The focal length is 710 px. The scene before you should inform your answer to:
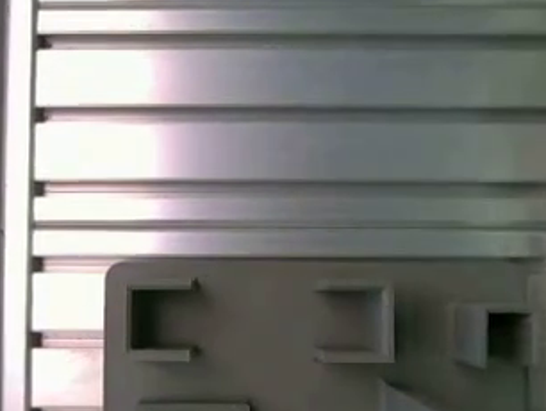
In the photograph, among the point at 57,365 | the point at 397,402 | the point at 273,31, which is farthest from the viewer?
the point at 273,31

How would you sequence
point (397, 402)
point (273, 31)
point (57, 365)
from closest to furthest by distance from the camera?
point (397, 402)
point (57, 365)
point (273, 31)

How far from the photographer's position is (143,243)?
0.37m

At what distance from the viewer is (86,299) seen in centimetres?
36.6

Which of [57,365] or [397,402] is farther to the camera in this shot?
[57,365]

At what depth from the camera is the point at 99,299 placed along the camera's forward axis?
36.6 cm

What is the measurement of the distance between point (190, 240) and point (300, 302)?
0.218 ft

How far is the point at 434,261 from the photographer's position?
1.239ft

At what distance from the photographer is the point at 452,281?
0.37 m

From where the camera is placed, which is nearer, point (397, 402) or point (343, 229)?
point (397, 402)

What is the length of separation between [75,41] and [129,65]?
33 mm

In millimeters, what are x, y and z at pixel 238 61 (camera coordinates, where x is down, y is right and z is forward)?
(-76, -19, 384)

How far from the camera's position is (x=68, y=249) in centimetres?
36.8

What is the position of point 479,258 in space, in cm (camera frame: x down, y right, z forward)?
(2.8, 10.8, 38.0)

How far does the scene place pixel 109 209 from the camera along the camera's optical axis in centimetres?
37.2

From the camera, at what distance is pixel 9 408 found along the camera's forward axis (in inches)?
14.01

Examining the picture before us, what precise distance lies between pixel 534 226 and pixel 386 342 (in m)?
0.12

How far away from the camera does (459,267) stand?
374 mm

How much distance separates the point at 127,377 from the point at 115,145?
0.401 feet

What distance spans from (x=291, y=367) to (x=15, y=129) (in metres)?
0.19

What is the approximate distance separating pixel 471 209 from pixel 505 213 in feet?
0.06

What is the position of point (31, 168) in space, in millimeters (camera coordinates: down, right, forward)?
(-20, -129, 372)

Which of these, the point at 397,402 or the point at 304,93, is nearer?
the point at 397,402
